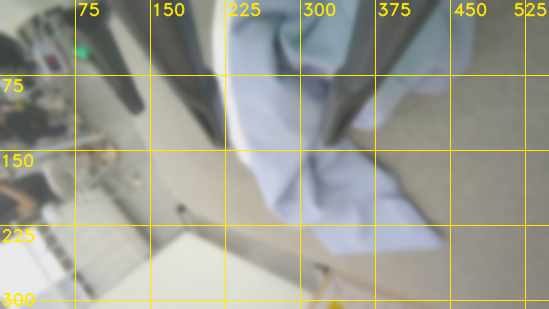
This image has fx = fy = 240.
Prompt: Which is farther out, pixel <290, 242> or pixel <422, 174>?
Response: Pixel <290, 242>.

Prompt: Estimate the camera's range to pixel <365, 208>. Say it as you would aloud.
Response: Twenty-three centimetres.

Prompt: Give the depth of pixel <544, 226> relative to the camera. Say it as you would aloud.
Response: Fourteen centimetres.

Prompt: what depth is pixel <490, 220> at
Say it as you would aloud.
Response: Sixteen centimetres.

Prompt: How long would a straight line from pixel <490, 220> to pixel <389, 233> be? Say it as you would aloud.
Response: Eight centimetres.

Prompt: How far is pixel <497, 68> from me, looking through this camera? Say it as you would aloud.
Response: Thirteen centimetres.

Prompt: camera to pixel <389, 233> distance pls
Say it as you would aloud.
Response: Twenty-three centimetres.

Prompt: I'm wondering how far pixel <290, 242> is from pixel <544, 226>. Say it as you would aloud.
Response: Thirty centimetres.

